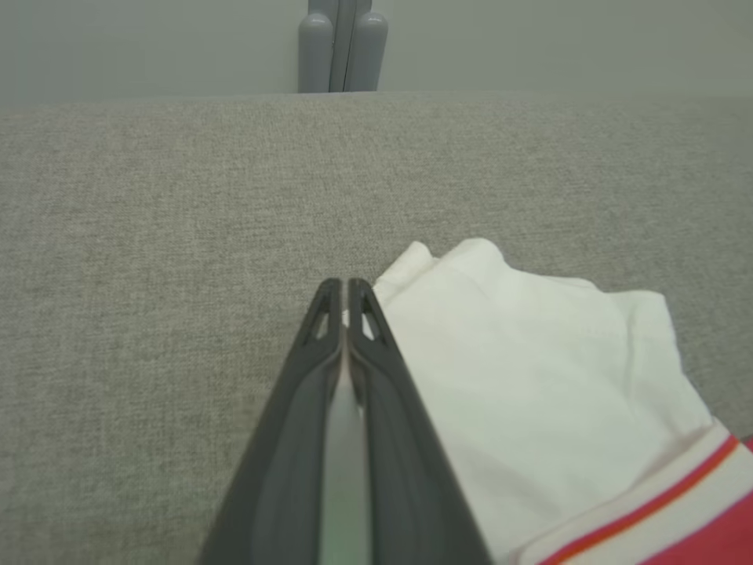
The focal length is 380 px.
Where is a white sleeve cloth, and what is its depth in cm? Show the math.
Position in the image: (565, 405)
Edge pixels: (499, 251), (610, 499)
Apparent size = sqrt((610 - 499)^2 + (499 - 251)^2) = 272 px
True size: about 8.3 cm
Depth = focal length * true size / apparent size = 380 * 8.3 / 272 = 11.6 cm
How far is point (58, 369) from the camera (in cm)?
11.3
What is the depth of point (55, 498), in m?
0.097
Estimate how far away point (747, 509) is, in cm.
10.0
